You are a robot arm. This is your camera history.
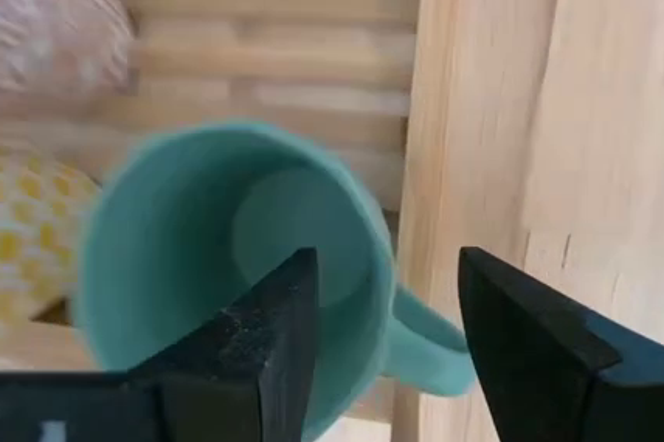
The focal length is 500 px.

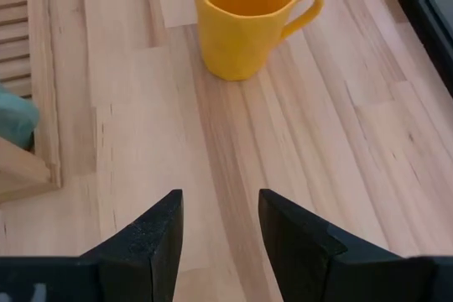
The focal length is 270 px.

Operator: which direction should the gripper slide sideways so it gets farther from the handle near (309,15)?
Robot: left
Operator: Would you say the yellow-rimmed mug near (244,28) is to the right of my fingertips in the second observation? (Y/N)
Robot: Y
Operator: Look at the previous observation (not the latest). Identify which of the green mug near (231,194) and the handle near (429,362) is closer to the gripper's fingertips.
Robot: the handle
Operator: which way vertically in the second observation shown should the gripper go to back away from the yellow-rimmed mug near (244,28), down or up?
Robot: down
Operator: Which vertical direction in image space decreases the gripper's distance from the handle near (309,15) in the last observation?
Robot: up
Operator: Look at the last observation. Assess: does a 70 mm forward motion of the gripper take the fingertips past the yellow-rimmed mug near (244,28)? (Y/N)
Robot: N
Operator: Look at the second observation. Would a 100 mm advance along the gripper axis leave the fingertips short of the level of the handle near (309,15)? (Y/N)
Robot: Y
